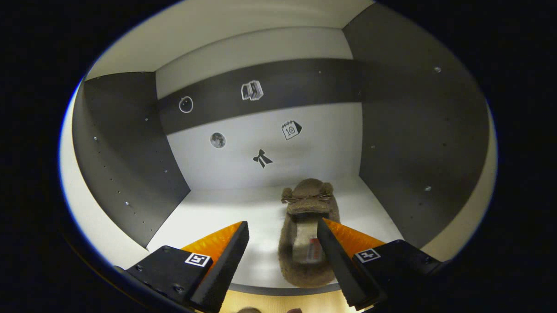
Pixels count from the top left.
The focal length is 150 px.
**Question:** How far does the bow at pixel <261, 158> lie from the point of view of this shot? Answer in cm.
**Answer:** approximately 34.6 centimeters

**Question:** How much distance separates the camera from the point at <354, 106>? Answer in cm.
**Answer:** approximately 28.2 centimeters

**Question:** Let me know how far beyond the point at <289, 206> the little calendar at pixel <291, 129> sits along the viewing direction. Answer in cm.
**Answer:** approximately 12.1 centimeters

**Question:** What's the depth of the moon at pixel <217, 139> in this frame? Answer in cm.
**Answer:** approximately 32.9 centimeters

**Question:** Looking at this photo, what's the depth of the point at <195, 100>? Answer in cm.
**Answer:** approximately 28.6 centimeters

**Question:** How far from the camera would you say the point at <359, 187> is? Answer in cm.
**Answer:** approximately 30.6 centimeters

